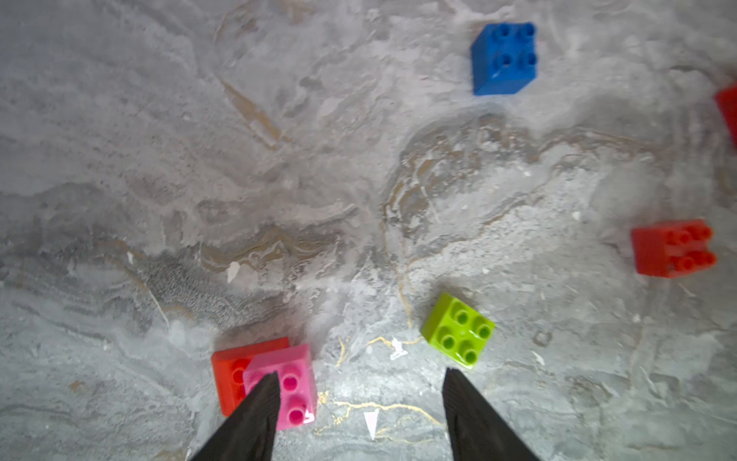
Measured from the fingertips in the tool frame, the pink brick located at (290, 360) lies 1.4 inches to the left, 0.9 inches down and 1.1 inches forward.
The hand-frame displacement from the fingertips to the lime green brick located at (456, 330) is 2.3 inches to the right, 1.2 inches down and 2.1 inches forward.
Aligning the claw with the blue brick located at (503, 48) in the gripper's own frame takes 3.3 inches to the right and 4.4 inches up.
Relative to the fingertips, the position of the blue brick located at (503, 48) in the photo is higher.
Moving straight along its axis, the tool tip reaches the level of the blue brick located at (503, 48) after 4.9 inches.
